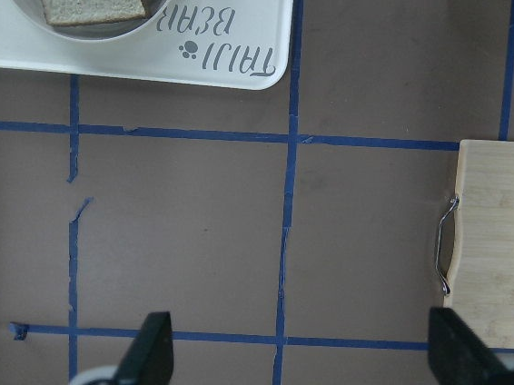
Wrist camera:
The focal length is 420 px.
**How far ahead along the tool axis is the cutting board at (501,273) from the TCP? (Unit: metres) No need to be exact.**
0.31

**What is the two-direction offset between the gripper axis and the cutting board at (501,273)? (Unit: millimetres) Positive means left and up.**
(-253, -97)

